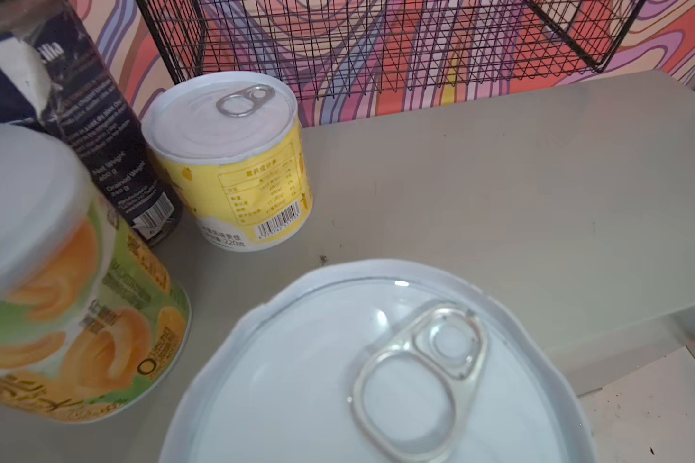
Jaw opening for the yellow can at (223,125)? 2.7 inches.
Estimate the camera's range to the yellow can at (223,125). 6.2 inches.
